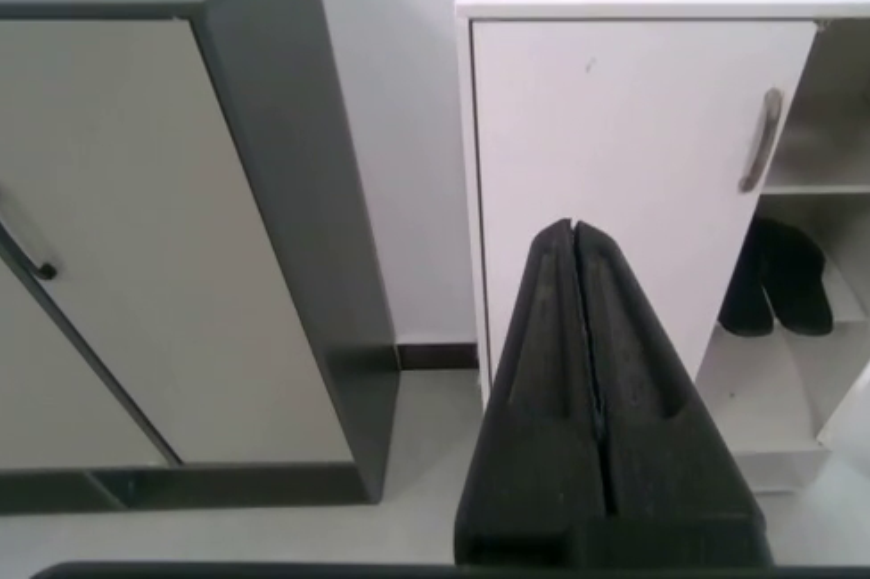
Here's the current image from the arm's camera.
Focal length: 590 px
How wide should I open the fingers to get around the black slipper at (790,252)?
8.3 centimetres
